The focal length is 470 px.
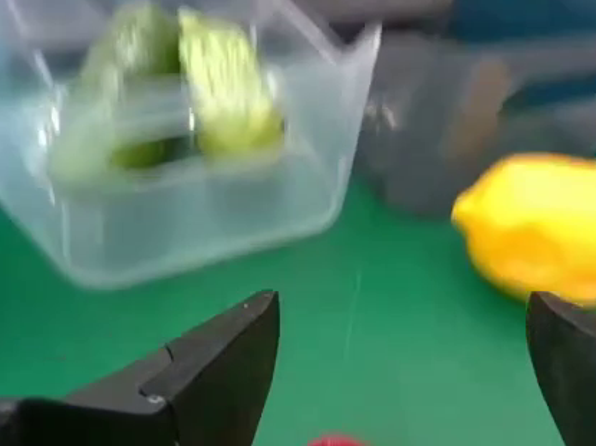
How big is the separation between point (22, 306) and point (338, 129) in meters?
0.136

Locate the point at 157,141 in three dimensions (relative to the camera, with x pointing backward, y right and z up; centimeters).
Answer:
(-15.2, -4.4, 2.6)

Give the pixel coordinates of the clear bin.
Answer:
(157,142)

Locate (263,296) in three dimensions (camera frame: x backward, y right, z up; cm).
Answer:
(-10.4, -0.7, -1.6)

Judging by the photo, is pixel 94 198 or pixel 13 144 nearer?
pixel 13 144

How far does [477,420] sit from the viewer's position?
148 mm

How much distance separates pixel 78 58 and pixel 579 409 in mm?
324

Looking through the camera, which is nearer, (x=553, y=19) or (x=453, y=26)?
(x=553, y=19)

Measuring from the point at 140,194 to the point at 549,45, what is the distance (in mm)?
155

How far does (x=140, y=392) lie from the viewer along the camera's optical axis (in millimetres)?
65

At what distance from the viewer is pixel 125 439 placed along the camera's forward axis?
0.181 feet

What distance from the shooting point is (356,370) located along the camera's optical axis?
6.38 inches

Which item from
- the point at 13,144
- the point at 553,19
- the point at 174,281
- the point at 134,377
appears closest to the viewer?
the point at 134,377

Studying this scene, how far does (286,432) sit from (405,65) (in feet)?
0.429

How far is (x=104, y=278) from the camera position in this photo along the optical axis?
190 mm

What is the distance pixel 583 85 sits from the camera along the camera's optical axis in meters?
0.182

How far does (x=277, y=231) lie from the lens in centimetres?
20.5

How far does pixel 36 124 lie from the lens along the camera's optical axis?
0.443 ft
